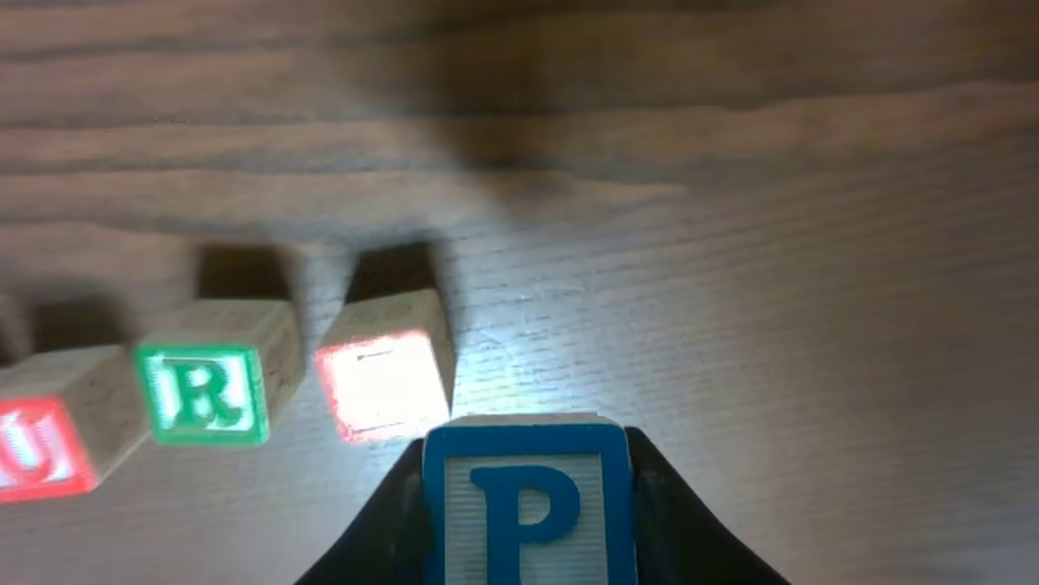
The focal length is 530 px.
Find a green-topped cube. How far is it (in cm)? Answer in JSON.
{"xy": [221, 358], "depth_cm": 13.2}
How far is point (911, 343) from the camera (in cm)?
17.4
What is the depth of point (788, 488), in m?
0.19
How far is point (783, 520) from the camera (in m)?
0.20
